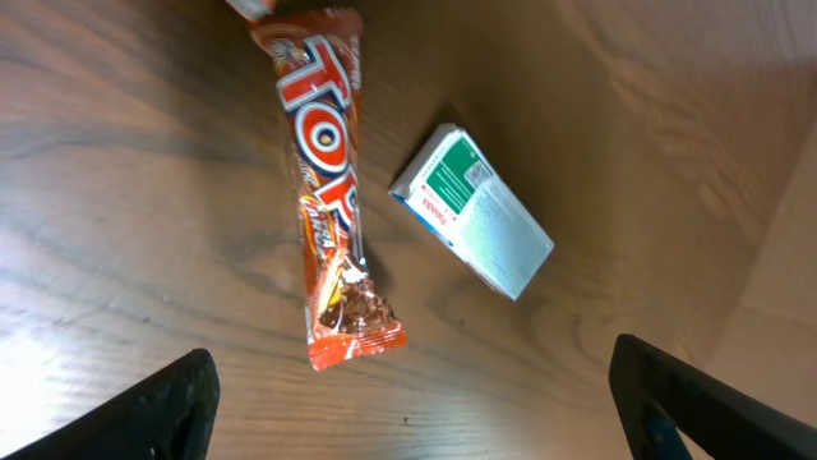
Question: distance camera the box at (449, 185)
[m] Round it.
Answer: 0.24 m

Question: distance camera the packet at (310, 40)
[m] Round it.
Answer: 0.18 m

Question: Any idea how wide the box at (449, 185) is? [m] Round it.
Answer: 0.05 m

